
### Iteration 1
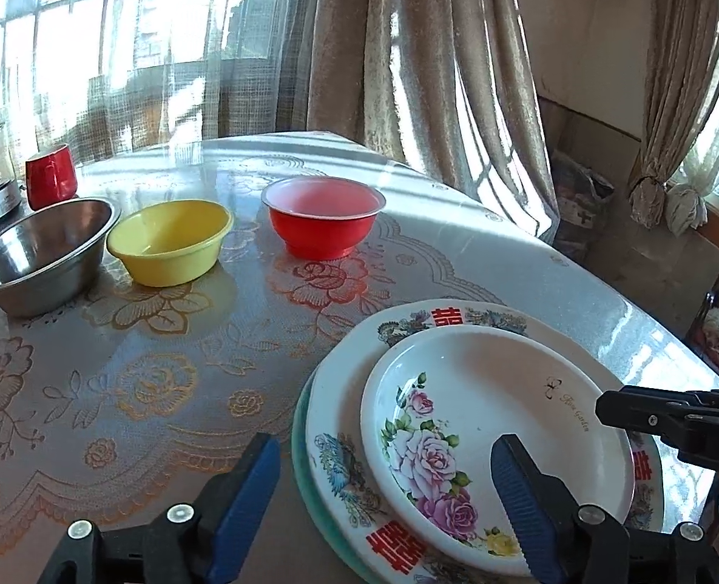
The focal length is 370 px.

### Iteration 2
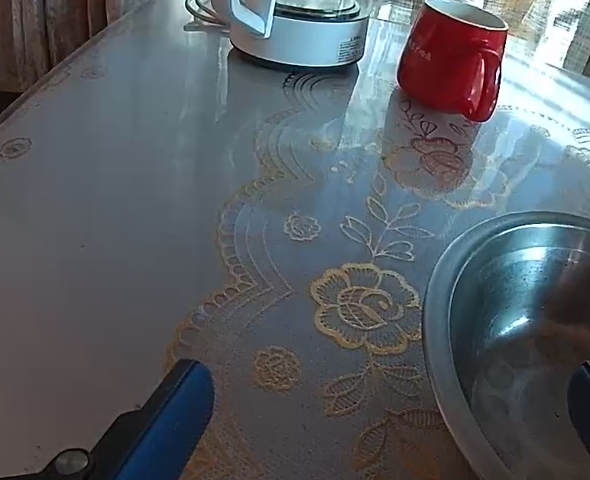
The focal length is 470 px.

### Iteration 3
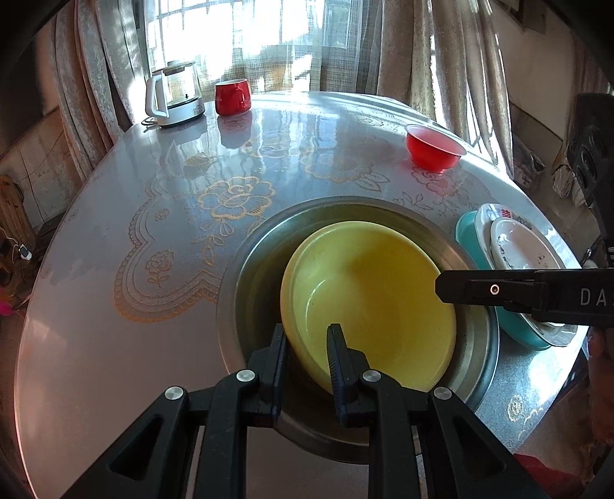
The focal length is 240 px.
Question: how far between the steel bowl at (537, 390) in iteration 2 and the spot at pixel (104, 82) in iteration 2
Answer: about 38.2 centimeters

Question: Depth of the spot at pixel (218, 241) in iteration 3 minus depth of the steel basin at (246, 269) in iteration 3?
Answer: about 8.1 centimeters

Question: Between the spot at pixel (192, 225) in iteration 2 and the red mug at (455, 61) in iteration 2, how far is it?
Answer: about 24.5 centimeters

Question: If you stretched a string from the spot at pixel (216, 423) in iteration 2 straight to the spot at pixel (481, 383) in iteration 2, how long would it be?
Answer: about 11.7 centimeters

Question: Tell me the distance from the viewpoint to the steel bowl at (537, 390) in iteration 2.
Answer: about 19.3 centimeters

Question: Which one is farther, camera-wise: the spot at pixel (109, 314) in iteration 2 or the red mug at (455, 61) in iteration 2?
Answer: the red mug at (455, 61) in iteration 2

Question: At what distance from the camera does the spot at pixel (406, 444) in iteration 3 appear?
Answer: about 4.4 centimeters

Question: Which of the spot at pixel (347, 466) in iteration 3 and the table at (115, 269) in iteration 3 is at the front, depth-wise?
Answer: the spot at pixel (347, 466) in iteration 3

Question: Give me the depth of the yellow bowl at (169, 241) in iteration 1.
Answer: about 33.2 centimeters

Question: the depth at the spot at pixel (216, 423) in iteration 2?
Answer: about 17.3 centimeters

